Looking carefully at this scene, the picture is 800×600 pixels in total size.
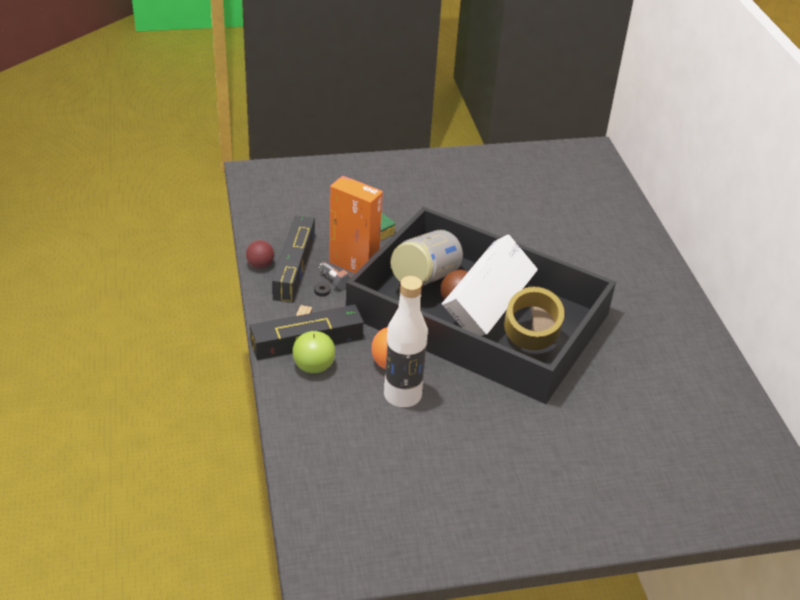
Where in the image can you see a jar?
(427, 257)

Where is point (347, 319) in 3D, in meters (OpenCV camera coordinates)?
(-0.087, 0.032, 1.811)

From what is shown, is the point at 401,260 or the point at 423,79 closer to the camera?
the point at 401,260

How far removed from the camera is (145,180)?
11.315 ft

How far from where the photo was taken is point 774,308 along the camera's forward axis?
1740mm

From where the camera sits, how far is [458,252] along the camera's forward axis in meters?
1.923

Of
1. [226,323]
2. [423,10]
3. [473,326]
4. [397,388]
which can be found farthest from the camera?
[423,10]

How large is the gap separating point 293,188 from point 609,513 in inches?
36.63

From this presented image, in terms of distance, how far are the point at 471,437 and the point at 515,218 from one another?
580mm

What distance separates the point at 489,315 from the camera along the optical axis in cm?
181.4

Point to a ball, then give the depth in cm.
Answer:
(260, 254), 192.7 cm

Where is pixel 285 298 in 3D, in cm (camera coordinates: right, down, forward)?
(-19.8, -0.3, 189.1)

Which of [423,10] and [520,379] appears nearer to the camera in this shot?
[520,379]

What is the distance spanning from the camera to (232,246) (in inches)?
126.79

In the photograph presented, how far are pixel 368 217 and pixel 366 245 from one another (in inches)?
2.42

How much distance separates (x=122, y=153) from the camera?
139.98 inches

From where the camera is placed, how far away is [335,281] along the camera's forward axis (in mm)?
1913

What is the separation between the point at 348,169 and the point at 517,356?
2.210ft

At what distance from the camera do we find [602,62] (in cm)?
352.9
